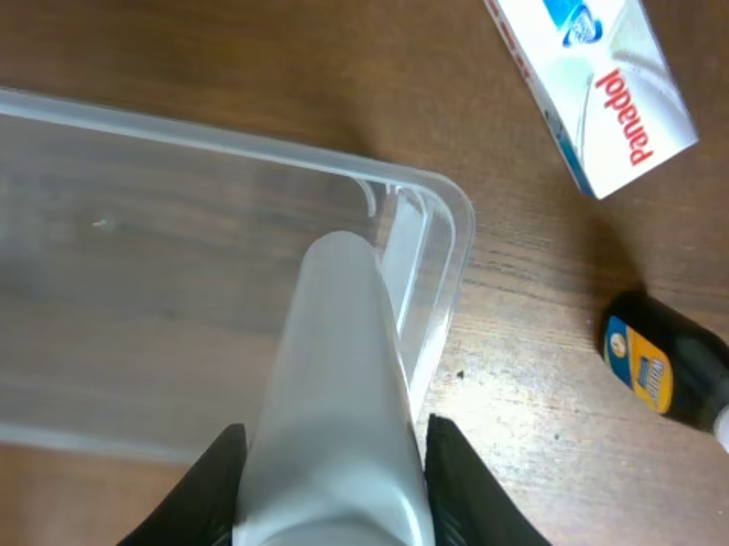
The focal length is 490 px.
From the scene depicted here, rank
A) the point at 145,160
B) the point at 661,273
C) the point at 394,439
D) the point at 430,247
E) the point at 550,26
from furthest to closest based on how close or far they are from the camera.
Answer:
the point at 661,273
the point at 430,247
the point at 145,160
the point at 550,26
the point at 394,439

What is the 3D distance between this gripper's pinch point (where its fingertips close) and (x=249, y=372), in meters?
0.22

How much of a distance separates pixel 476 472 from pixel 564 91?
0.21m

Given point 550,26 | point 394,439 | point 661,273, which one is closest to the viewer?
point 394,439

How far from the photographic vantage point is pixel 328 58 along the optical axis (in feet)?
0.80

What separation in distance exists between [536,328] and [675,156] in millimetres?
119

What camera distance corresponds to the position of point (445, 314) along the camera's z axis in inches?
11.83

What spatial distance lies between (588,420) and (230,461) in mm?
318

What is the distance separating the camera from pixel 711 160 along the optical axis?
285 mm

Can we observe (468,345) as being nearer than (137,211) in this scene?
No

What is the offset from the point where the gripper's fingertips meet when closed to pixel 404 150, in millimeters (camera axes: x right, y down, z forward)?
(30, -99, 169)

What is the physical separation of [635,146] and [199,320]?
0.25 m

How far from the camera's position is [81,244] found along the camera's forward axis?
26.0cm

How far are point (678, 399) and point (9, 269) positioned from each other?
357 millimetres

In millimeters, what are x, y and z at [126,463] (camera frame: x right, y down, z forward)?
(-159, 128, 315)

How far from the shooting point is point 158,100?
0.24 metres

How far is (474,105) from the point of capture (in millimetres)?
259

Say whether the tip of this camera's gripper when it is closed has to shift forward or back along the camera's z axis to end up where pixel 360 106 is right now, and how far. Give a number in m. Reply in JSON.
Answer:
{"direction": "forward", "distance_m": 0.158}

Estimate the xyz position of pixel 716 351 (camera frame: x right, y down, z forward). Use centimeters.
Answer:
(16.7, 3.7, 25.2)

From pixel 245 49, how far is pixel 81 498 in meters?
0.31

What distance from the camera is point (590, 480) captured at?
14.17 inches

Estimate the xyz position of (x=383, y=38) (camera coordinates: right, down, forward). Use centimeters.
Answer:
(0.9, -11.5, 24.3)

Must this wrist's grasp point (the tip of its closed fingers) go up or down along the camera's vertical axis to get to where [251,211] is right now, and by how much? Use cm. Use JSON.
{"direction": "up", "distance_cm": 6.8}

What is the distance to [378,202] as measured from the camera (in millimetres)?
272

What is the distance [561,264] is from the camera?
0.976 feet

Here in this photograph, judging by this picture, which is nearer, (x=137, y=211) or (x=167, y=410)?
(x=137, y=211)

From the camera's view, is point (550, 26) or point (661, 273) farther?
point (661, 273)
